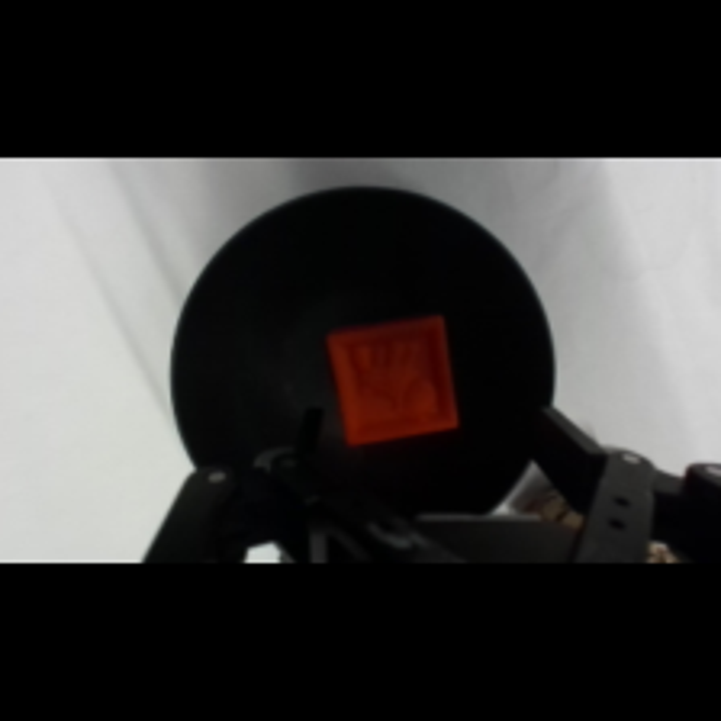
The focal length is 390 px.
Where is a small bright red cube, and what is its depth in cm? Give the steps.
Pixel: (394, 381)
Edge pixels: (334, 390), (449, 372)
Apparent size = sqrt((449 - 334)**2 + (390 - 372)**2) = 116 px
Real size ~ 5.7 cm
Distance from the camera = focal length * real size / apparent size = 390 * 5.7 / 116 = 19.2 cm
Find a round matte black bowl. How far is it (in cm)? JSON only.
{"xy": [243, 323], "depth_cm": 21.1}
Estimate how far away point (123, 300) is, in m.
0.235
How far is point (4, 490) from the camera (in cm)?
25.3
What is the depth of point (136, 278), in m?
0.233
